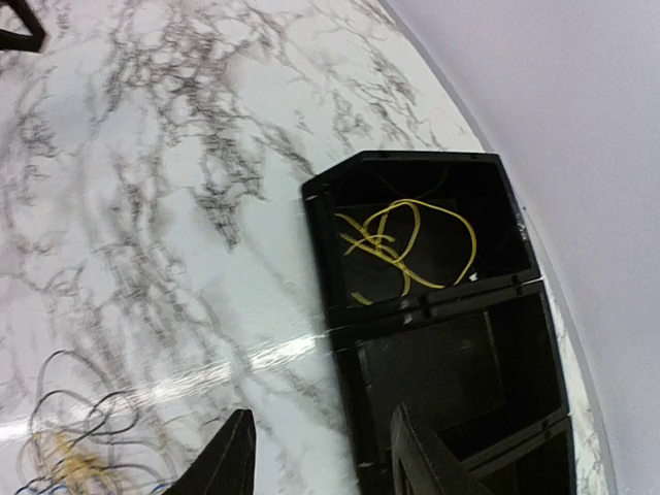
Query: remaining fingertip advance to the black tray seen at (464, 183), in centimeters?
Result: It's 25.2 cm.
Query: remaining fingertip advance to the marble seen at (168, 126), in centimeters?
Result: It's 27.7 cm.
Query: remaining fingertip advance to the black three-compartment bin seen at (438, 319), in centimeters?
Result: It's 12.3 cm.
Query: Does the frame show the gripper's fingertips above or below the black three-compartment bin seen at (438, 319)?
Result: In the frame, the gripper's fingertips are below the black three-compartment bin seen at (438, 319).
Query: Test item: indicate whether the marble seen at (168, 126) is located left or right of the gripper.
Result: The answer is left.
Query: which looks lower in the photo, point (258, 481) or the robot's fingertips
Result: Point (258, 481) is lower in the photo.
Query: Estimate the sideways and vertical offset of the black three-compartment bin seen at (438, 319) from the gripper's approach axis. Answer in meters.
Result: Move 0.079 m to the right and 0.059 m down.
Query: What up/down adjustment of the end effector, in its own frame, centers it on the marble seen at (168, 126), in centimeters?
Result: The up/down move of the end effector in its own frame that lines it up with the marble seen at (168, 126) is 5.4 cm up.
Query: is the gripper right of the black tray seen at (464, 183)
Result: No
